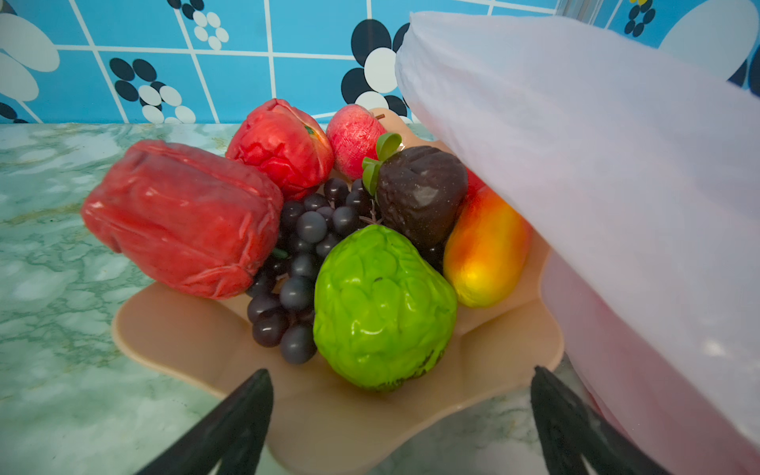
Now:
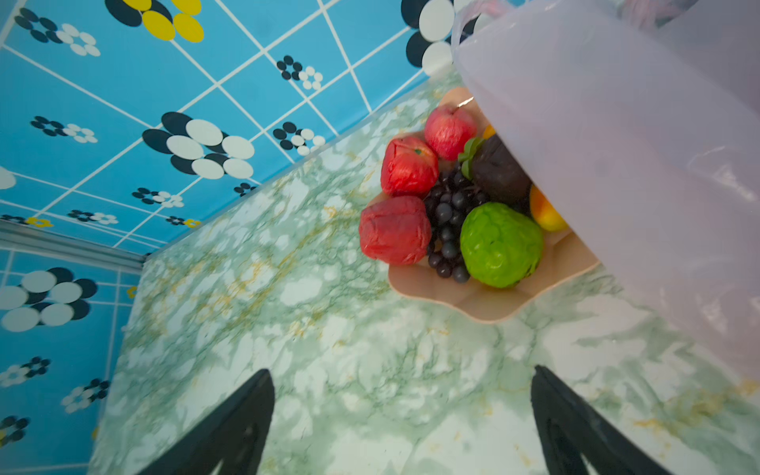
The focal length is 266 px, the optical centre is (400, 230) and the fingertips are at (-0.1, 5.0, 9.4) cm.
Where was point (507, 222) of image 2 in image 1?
[411, 257]
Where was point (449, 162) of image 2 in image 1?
[348, 181]
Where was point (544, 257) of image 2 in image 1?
[449, 351]
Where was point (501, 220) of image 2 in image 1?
[403, 250]
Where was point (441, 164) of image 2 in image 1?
[335, 174]
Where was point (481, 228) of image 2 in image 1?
[367, 250]
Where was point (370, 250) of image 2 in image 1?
[104, 218]
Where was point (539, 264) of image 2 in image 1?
[442, 357]
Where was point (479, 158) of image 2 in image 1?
[394, 162]
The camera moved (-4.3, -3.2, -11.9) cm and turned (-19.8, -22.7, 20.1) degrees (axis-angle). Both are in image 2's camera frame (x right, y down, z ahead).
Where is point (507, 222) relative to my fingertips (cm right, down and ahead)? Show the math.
Match in image 1: (411, 257)
Lens distortion: small
Without the rotation = (411, 257) rotated by (19.8, 22.7, -20.1) degrees = (518, 135)
Shift in y = 135 - 222 = -87 px
Pixels from centre = 135 - 230 = -95 px
Depth = (focal length * move down - pixels from centre * move ahead) / shift = (266 * (-3.2) - (-95) * (-11.9)) / (-87) = (-851.2 - 1130.5) / (-87) = -1981.7 / (-87) = 22.8 cm
Right of the camera = (x - centre x) * depth / focal length = (507 - 400) * 22.8 / 266 = 9.2 cm
Down from the camera = (y - centre y) * depth / focal length = (222 - 230) * 22.8 / 266 = -0.7 cm
From the fingertips = (right, down, depth) - fingertips = (9.2, -0.7, 22.8) - (-0.1, 5.0, 9.4) = (9.3, -5.7, 13.4) cm
Between the fingers? no
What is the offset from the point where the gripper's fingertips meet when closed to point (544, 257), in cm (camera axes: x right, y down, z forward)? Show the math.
Match in image 1: (449, 351)
Lens distortion: small
Without the rotation = (449, 351) rotated by (19.8, 22.7, -20.1) degrees = (591, 219)
Shift in x = 591 - 544 = 47 px
Pixels from centre = 591 - 400 = 191 px
Depth = (focal length * move right - pixels from centre * move ahead) / shift = (266 * (-4.3) - 191 * (-11.9)) / 47 = (-1143.8 - (-2272.9)) / 47 = 1129.1 / 47 = 24.0 cm
Right of the camera: about 12.9 cm
Down from the camera: about 2.3 cm
From the fingertips = (right, down, depth) - fingertips = (12.9, 2.3, 24.0) - (-0.1, 5.0, 9.4) = (13.0, -2.7, 14.6) cm
Between the fingers? no
